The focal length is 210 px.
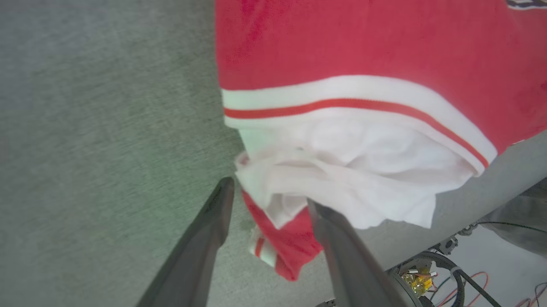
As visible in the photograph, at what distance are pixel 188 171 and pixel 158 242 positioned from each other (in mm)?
53

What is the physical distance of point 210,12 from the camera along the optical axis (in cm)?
10.6

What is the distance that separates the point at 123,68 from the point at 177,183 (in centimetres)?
6.8

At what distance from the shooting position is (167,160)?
12.1cm

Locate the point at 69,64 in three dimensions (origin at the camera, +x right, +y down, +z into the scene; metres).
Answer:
(-0.103, -0.042, 0.102)

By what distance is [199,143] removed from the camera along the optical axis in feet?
0.399

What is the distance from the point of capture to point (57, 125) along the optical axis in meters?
0.107

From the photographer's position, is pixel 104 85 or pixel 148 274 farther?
pixel 148 274

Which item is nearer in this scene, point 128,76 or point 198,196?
point 128,76

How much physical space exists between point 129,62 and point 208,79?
40mm

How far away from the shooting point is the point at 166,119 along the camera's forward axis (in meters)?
0.116

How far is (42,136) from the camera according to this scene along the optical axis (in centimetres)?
10.6

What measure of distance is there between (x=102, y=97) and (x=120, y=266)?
0.106 meters

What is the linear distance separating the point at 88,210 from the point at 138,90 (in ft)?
0.254

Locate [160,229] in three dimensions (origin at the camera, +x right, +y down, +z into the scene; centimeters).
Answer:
(-7.0, 5.2, 13.0)

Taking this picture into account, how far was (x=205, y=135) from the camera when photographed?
0.121 metres

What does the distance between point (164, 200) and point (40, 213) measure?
70 mm

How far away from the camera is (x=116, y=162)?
11.6 cm

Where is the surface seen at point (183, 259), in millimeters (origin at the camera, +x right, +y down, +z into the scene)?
(-28, 34, 64)

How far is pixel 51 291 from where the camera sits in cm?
12.6
